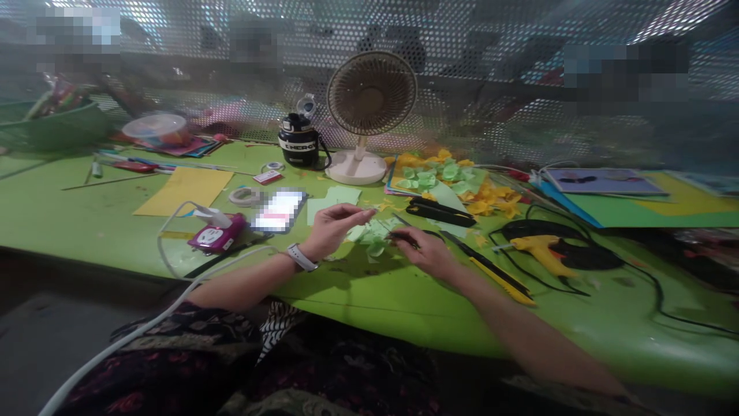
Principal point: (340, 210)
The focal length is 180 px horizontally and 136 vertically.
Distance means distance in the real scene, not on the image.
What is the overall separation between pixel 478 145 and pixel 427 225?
0.56m

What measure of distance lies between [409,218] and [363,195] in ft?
0.47

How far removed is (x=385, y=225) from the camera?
408 millimetres

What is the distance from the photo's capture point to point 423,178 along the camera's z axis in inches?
19.79

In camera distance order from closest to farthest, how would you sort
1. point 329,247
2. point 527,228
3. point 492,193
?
1. point 329,247
2. point 527,228
3. point 492,193

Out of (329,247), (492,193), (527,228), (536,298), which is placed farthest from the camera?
(492,193)

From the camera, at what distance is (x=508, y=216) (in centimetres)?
46.0

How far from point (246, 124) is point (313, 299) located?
0.87 m

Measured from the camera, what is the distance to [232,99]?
860mm

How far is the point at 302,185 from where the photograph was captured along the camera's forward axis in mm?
506

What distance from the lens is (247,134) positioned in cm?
70.1

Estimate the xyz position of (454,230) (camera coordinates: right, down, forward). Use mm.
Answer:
(261, 61, 413)

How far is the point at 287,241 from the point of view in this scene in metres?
0.38

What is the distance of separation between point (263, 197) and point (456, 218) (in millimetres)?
479

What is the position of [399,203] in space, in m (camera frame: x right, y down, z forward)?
(0.153, -0.024, 0.473)

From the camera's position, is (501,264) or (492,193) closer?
(501,264)

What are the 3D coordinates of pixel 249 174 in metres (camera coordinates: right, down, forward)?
(-0.273, -0.141, 0.534)

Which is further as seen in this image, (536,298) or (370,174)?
(370,174)

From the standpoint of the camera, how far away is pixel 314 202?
46.2cm

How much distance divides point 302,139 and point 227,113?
0.56m

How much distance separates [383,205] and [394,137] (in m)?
0.39

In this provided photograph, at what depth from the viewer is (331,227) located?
269 mm
